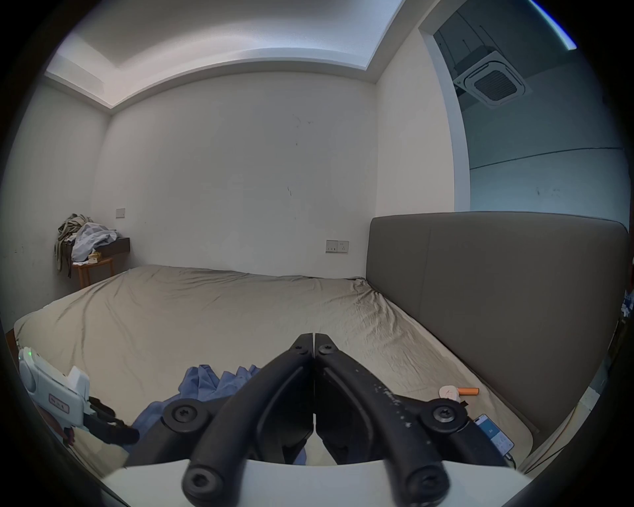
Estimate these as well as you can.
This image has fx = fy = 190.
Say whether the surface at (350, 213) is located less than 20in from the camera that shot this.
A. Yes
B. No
B. No
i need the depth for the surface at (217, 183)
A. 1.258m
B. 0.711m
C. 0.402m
A. 1.258m
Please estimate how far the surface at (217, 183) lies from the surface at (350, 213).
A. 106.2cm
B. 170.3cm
A. 106.2cm
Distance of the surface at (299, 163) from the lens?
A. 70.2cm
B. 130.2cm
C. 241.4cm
B. 130.2cm
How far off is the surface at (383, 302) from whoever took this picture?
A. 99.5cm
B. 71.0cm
A. 99.5cm
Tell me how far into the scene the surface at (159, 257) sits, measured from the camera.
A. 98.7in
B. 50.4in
B. 50.4in
